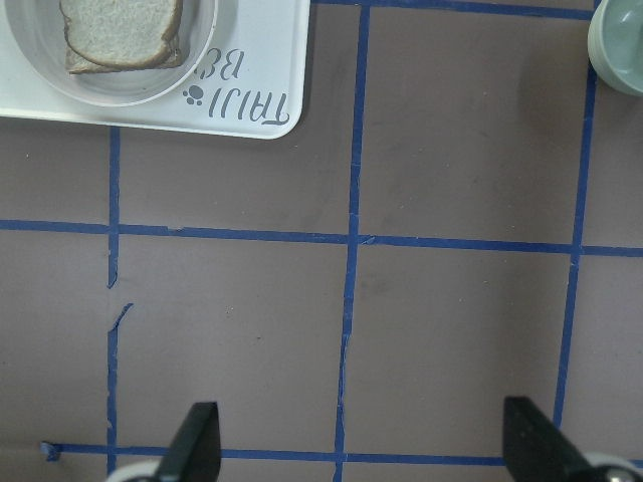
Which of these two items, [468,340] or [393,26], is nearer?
[393,26]

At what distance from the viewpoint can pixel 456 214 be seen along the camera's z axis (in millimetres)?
486

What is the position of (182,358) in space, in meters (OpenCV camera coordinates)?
(-0.148, 0.124, 0.490)

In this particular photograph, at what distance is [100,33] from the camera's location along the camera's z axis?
1.373ft

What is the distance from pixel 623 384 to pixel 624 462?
0.092 m

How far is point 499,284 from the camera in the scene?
19.49 inches

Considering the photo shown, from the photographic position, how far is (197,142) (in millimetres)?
470

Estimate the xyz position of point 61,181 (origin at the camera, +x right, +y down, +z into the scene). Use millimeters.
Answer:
(-263, -60, 469)

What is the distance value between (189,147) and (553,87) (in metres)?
0.374

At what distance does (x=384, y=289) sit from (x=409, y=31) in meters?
0.262

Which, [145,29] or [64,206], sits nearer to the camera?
[145,29]

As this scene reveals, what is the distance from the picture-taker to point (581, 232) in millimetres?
491

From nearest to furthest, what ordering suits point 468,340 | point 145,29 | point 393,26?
point 145,29 < point 393,26 < point 468,340

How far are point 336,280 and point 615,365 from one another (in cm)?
32.0

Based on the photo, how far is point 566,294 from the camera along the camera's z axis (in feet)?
1.634

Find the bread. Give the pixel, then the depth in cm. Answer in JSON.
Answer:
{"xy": [122, 24], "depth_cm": 41.9}

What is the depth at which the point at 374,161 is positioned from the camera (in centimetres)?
47.8

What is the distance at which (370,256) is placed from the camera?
19.22 inches
